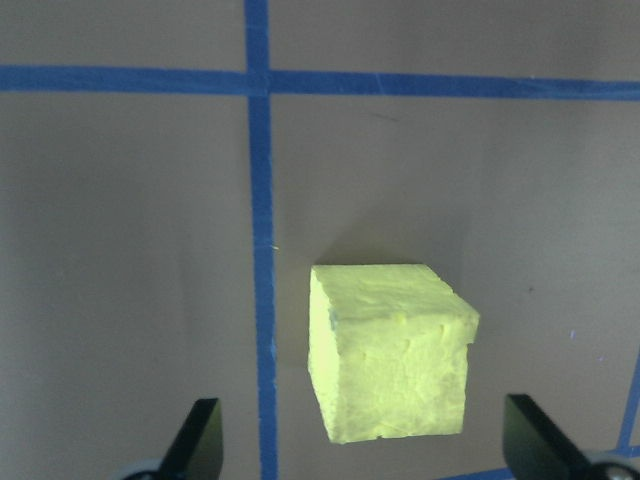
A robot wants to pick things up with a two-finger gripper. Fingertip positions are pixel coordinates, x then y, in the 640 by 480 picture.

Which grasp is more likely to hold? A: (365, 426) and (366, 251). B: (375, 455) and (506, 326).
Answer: A

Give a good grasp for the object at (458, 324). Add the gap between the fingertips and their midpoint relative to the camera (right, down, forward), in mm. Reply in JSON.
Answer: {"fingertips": [[313, 409], [452, 272]], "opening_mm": 90, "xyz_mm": [26, 48, 211]}

